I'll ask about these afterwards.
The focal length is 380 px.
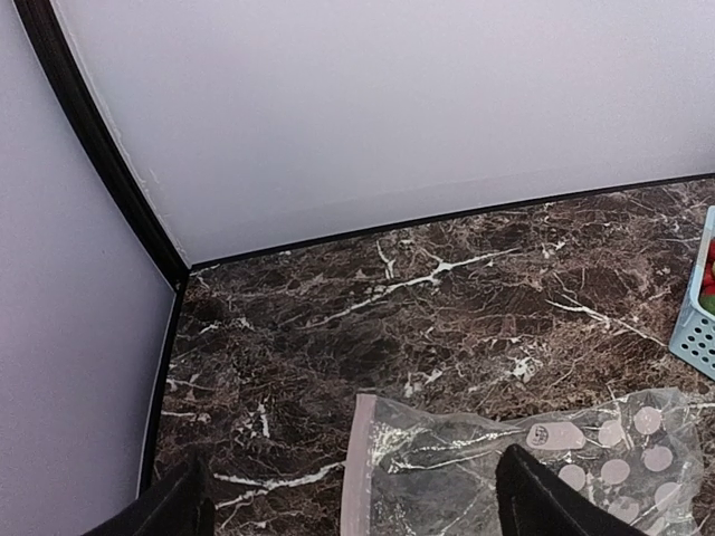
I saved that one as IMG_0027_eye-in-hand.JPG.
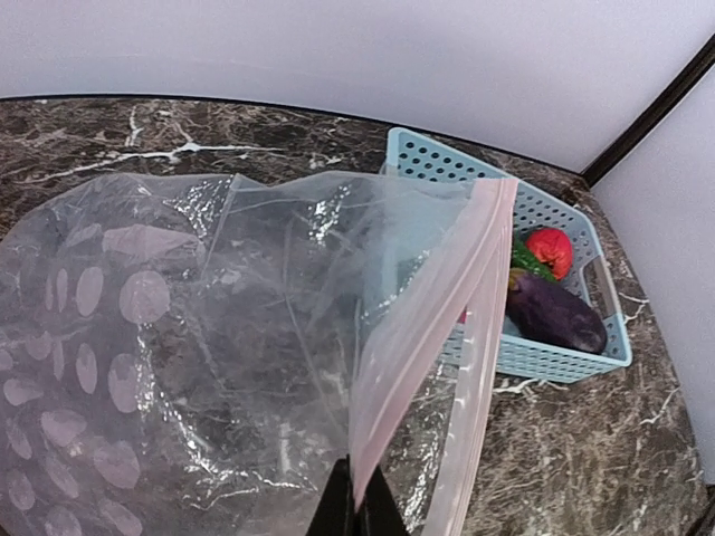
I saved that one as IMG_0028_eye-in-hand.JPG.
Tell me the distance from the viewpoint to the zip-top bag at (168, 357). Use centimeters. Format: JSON {"estimate_cm": 25.3}
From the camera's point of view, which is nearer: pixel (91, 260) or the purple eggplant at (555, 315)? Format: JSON {"estimate": "pixel (91, 260)"}
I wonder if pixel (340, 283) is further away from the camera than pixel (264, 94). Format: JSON {"estimate": false}
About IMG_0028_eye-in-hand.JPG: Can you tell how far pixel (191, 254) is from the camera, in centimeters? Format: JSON {"estimate_cm": 30.3}
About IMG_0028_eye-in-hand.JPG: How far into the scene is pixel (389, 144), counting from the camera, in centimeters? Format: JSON {"estimate_cm": 34.3}
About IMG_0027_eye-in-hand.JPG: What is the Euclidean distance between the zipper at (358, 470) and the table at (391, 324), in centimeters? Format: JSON {"estimate_cm": 18.0}
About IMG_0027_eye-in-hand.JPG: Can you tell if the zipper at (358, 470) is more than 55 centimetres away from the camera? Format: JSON {"estimate": false}
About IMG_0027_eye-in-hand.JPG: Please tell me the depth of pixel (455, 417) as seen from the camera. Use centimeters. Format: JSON {"estimate_cm": 32.7}
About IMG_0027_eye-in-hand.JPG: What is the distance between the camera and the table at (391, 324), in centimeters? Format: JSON {"estimate_cm": 41.8}
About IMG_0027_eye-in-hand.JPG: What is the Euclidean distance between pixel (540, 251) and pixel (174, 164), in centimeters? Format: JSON {"estimate_cm": 49.0}
